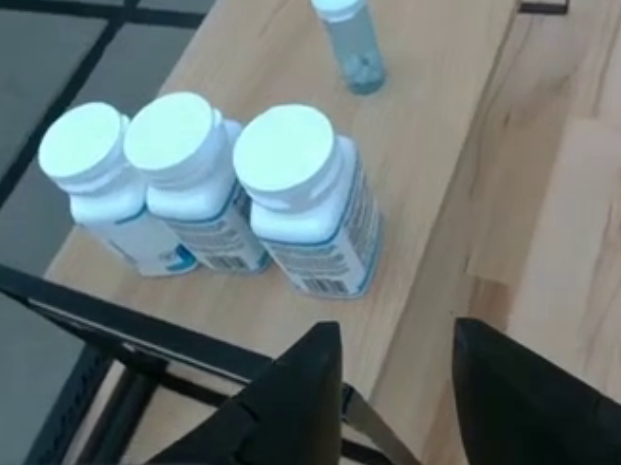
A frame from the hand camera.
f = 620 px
Looking through the camera, the point at <490, 458> is about 8 cm away.
From the lens, the point at <498, 120> is about 48 cm away.
The point at <124, 395> lies at roughly 44 cm from the camera.
Measured from the camera, the point at <312, 443> is 7 cm away.
